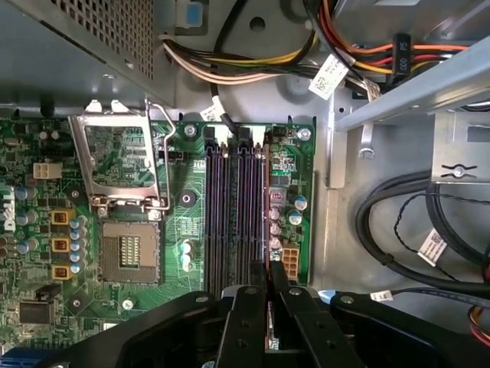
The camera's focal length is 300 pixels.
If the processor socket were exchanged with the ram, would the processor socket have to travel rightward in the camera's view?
yes
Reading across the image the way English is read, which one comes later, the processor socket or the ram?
the ram
